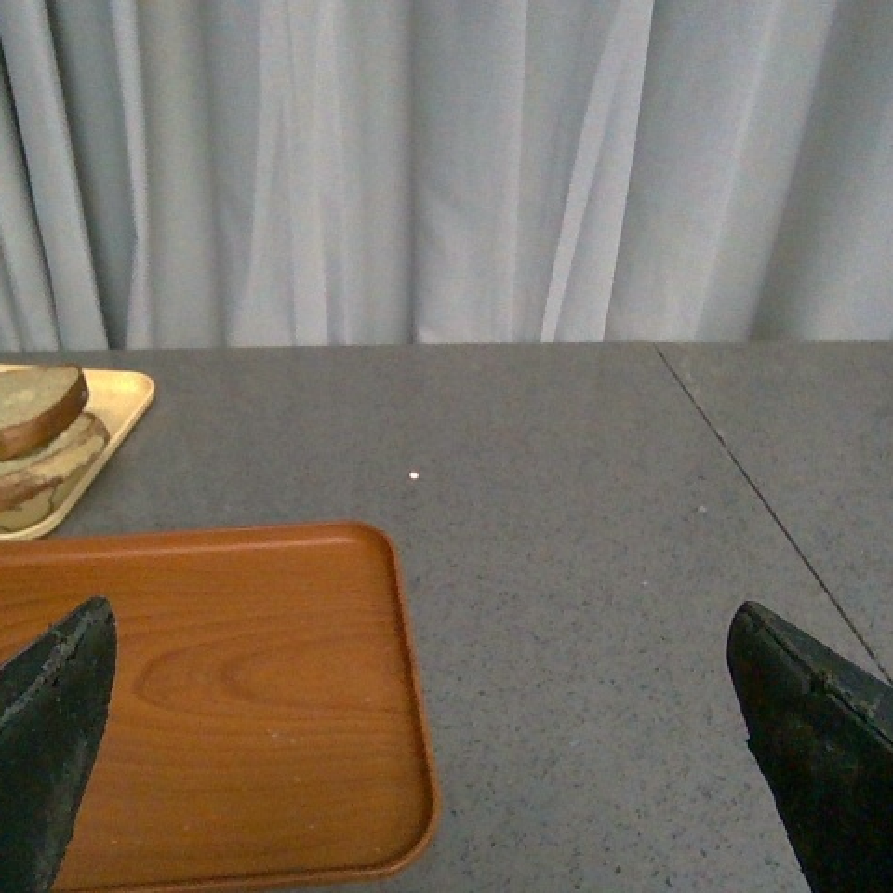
Prompt: pointing at the brown wooden tray @ column 263, row 761: required horizontal and vertical move
In millimeters, please.
Response: left: 54 / down: 226

Prompt: How much more forward travel do the fingers need to be level with the brown wooden tray @ column 263, row 761? In millimeters, please. Just the number.
Response: 150

